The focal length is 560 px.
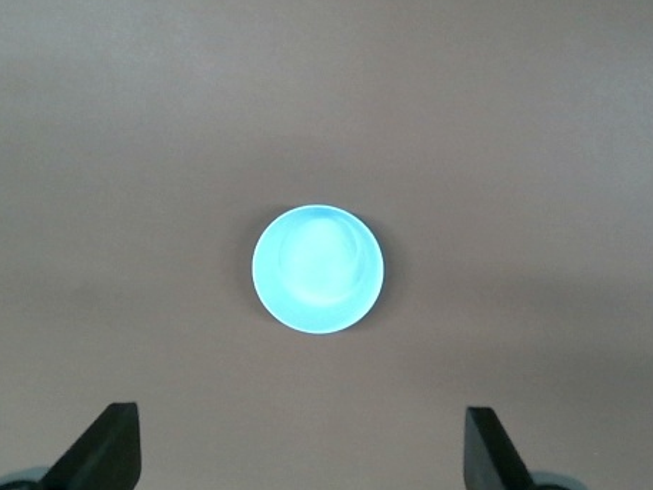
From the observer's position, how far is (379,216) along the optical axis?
0.54 metres

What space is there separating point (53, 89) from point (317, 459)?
1.506 ft

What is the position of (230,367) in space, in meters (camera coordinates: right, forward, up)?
(-0.098, 0.576, -0.125)

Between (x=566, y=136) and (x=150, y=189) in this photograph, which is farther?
(x=150, y=189)

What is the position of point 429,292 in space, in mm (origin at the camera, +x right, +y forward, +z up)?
(102, 549, -46)

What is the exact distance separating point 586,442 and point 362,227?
0.32 m

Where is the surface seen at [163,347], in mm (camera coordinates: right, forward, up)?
(-167, 578, -105)

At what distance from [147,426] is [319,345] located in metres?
0.20

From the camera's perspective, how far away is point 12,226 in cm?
56.8

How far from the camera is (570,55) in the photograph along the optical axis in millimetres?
501

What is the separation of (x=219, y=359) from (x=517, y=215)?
332mm

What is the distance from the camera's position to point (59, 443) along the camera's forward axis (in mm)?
602

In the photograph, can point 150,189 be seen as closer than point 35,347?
Yes

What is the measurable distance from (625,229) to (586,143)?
9.2 cm

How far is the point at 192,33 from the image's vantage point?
52.4cm

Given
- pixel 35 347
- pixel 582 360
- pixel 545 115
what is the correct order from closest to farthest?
1. pixel 545 115
2. pixel 582 360
3. pixel 35 347

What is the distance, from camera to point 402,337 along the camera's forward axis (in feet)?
1.83

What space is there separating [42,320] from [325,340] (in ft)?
0.96

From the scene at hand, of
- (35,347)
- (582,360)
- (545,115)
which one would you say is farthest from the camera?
(35,347)

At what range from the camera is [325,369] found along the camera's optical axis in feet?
1.87

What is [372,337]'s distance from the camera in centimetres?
56.1

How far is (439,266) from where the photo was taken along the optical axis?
0.54 meters

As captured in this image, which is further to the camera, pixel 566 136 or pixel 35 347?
pixel 35 347
